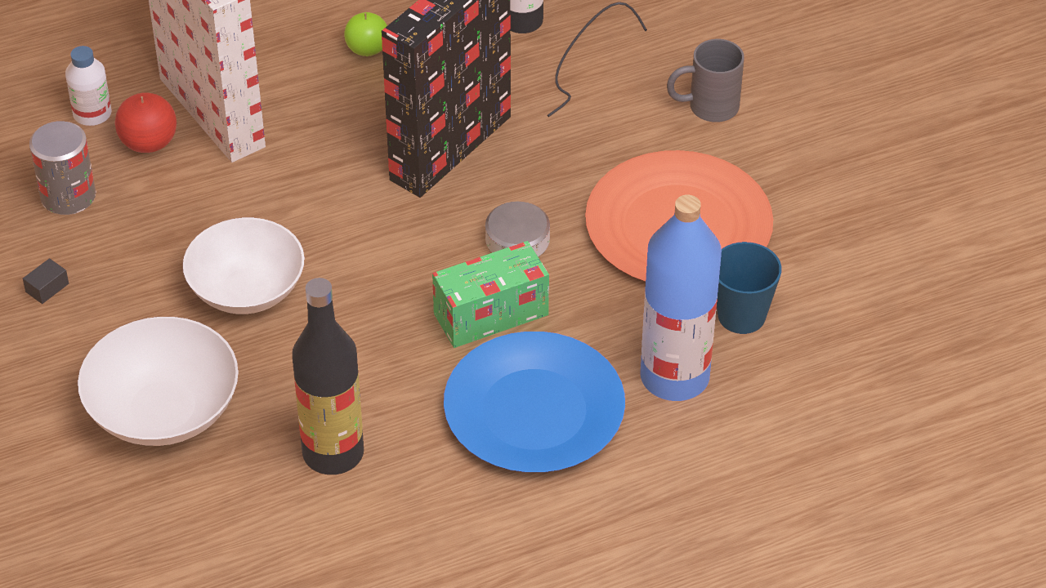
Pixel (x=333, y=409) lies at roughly 2.92 metres from the camera.
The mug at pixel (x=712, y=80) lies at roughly 3.36 metres from the camera.
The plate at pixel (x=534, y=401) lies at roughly 3.09 metres from the camera.
